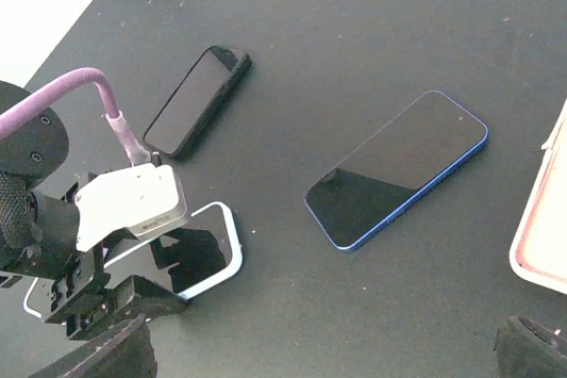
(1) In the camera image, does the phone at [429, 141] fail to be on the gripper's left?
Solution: yes
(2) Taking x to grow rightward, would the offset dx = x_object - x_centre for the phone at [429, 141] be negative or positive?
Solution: positive
